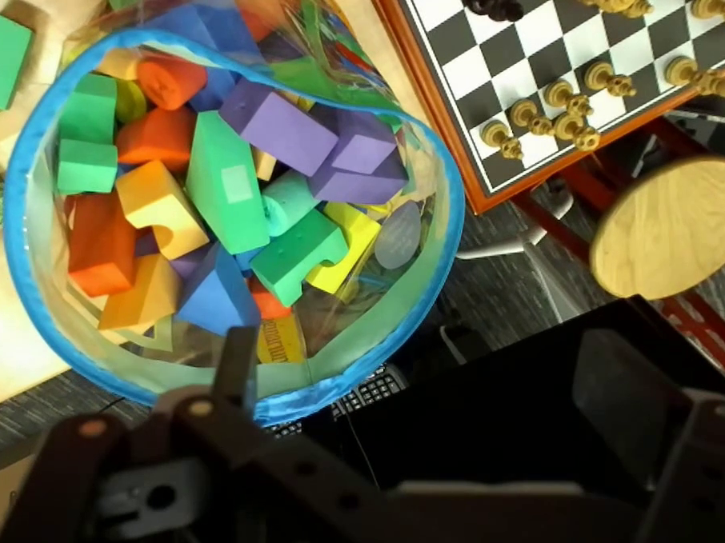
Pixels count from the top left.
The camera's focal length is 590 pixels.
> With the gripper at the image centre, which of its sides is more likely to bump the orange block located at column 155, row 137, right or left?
Left.
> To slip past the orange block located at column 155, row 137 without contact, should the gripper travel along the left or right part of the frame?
Right.
